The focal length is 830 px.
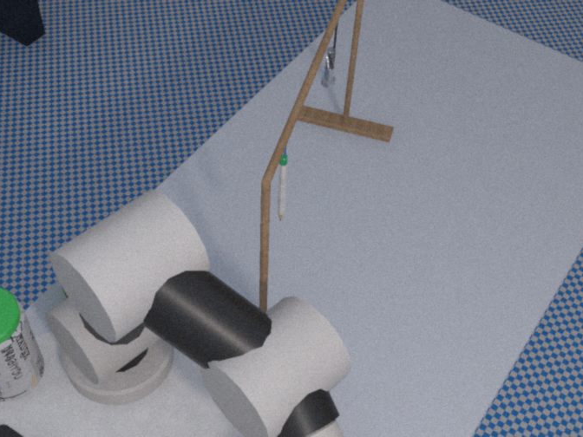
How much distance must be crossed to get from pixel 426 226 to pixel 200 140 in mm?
1420

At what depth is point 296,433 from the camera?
32.44 inches

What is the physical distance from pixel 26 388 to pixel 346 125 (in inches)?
25.51

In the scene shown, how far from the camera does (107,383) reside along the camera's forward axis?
1043mm

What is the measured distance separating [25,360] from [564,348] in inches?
61.27

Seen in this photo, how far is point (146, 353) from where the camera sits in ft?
3.504

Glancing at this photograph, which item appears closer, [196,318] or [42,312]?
[196,318]

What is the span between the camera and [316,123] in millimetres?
1382

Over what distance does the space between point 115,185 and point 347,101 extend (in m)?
1.267

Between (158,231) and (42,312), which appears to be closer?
(158,231)

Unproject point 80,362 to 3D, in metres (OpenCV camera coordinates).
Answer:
(-0.257, 0.176, 1.015)

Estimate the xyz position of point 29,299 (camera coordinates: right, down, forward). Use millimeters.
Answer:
(-688, 213, 2194)

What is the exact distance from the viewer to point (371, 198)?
1293mm

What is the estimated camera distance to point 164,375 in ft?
3.524

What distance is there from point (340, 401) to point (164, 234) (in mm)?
398

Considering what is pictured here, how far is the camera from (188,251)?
0.818 meters

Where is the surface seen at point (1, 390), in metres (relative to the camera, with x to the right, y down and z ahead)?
(-0.359, 0.213, 1.031)

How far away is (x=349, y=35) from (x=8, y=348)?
2.832 ft

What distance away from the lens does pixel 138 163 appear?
250.3 cm

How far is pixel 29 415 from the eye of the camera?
1050 millimetres
